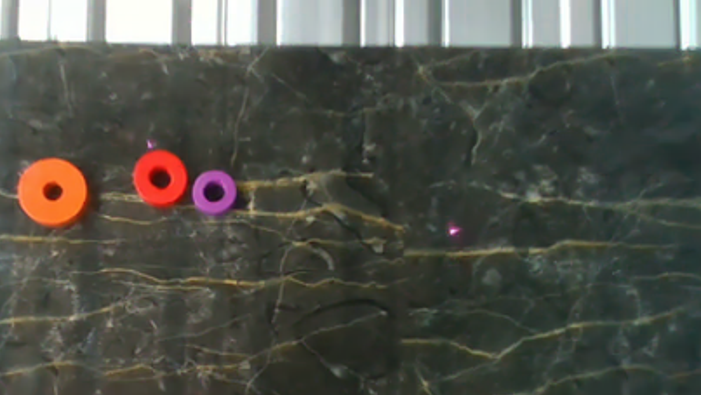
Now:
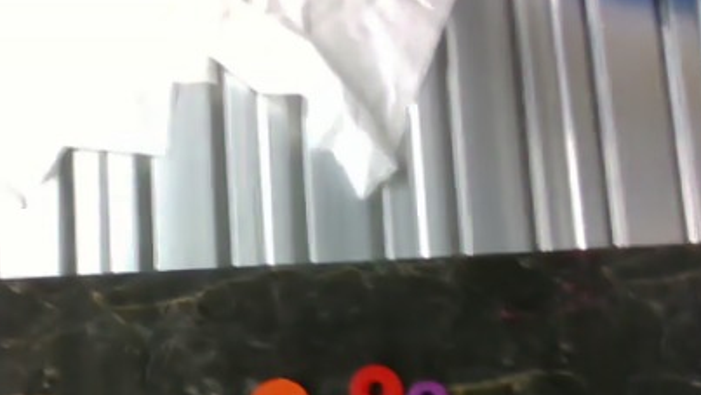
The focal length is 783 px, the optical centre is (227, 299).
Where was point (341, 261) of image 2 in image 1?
[137, 42]
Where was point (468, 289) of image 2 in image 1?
[272, 81]
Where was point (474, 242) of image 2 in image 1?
[284, 31]
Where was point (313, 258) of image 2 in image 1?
[108, 35]
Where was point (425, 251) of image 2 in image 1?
[230, 36]
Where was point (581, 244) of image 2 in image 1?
[399, 40]
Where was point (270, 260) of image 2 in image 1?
[59, 35]
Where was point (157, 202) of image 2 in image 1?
out of view
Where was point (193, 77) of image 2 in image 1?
out of view
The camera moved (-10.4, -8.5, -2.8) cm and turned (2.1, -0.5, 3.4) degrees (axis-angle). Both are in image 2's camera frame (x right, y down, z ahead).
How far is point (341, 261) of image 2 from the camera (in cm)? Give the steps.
Match in image 1: (137, 42)
Lens distortion: small
Corrected for the turn = (137, 42) rotated by (-2.1, 0.5, -3.4) degrees = (131, 79)
Parallax in x = 131 - 341 = -210 px
Pixels from centre = 131 - 227 = -96 px
Depth = (focal length × move right - pixels from centre × move ahead) / parallax = (783 × (-10.4) - (-96) × (-2.8)) / (-210) = (-8143.2 - 268.8) / (-210) = -8412 / (-210) = 40.1 cm
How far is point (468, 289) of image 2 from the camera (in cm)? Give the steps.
Match in image 1: (272, 81)
Lens distortion: small
Corrected for the turn = (272, 81) rotated by (-2.1, 0.5, -3.4) degrees = (266, 109)
Parallax in x = 266 - 468 = -202 px
Pixels from centre = 266 - 227 = 39 px
Depth = (focal length × move right - pixels from centre × move ahead) / parallax = (783 × (-10.4) - 39 × (-2.8)) / (-202) = (-8143.2 - (-109.2)) / (-202) = -8034 / (-202) = 39.8 cm
